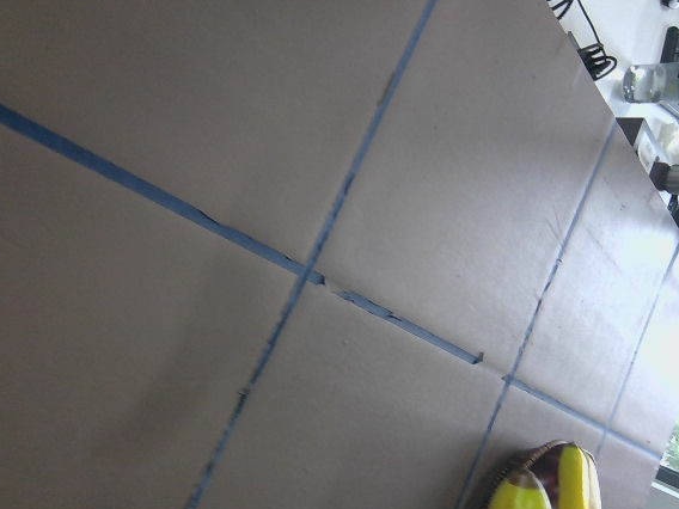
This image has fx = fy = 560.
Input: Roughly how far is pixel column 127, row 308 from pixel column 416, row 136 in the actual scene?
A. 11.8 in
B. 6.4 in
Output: A.
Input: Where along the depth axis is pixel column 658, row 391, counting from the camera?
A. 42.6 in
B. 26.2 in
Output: A.
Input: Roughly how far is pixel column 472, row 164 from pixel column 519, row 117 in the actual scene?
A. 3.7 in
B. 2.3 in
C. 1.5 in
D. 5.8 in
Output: A.
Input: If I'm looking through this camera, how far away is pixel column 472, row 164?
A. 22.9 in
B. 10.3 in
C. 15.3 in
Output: A.
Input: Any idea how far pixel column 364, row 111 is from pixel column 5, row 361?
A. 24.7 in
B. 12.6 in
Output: B.
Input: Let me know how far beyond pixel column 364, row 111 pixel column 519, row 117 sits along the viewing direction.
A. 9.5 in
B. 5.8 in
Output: B.
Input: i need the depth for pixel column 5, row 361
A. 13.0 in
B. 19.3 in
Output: A.
